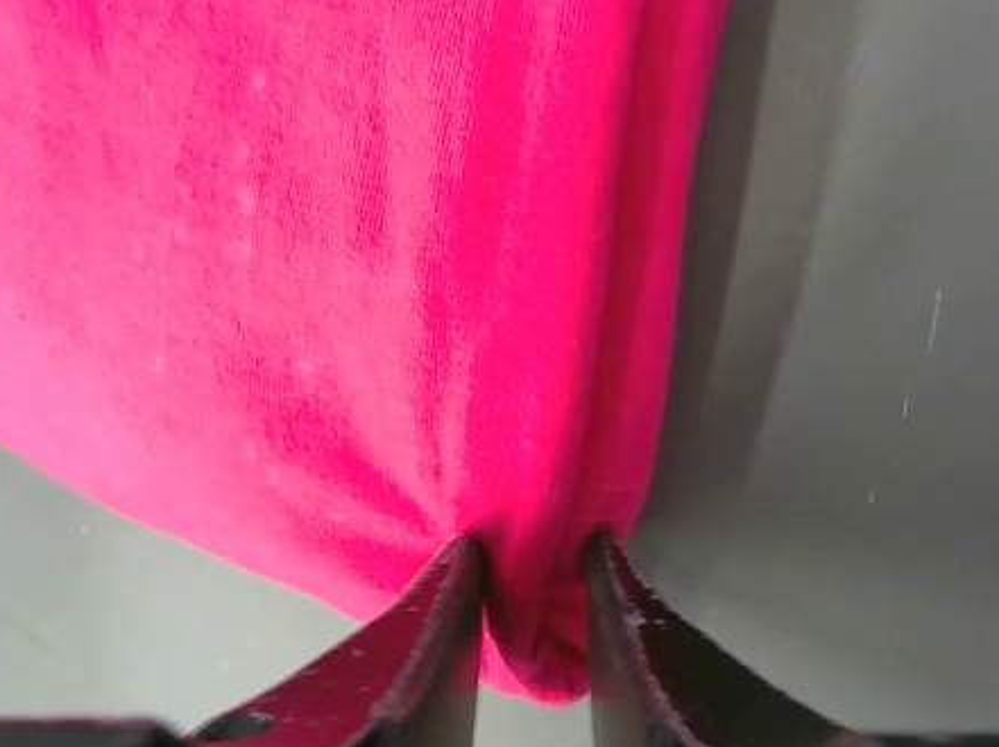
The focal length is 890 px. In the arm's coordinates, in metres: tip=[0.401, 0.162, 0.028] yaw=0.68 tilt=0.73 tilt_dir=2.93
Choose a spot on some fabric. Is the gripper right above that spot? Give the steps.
Fabric: pixel (535, 569)
Going straight down, the gripper lands at: (532, 557)
Error right in the image ≈ 0.007 m
Error up in the image ≈ 0.004 m
Image right, in the arm's axes = (cos(yaw), sin(yaw)) = (cos(0.68), sin(0.68)) = (0.778, 0.629)
Image up, in the arm's axes = (-sin(yaw), cos(yaw)) = (-0.629, 0.778)
Move = error right × image right + error up × image up = 0.007 × (0.778, 0.629) + 0.004 × (-0.629, 0.778) = (0.003, 0.008) m
New position = tip + move = (0.401, 0.162) + (0.003, 0.008) = (0.404, 0.170) m
Length of the move = √(0.003² + 0.008²) = 0.009 m
Lined up (within 0.02 m)? 0.009 < 0.02, so yes
